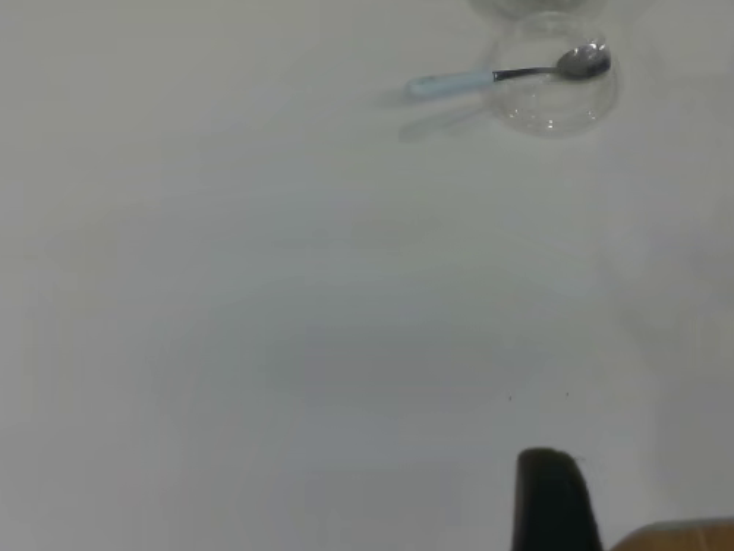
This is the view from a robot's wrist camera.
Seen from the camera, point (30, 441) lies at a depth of 0.484 m.
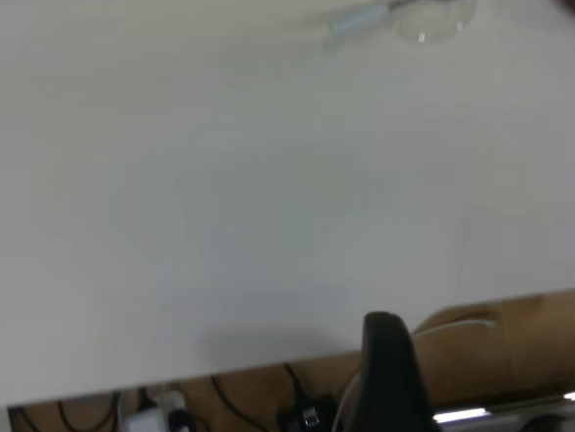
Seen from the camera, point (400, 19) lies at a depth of 0.550 m.
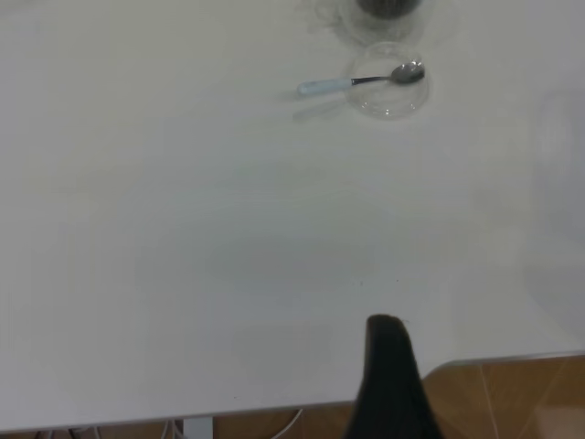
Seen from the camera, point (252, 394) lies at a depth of 0.447 m.
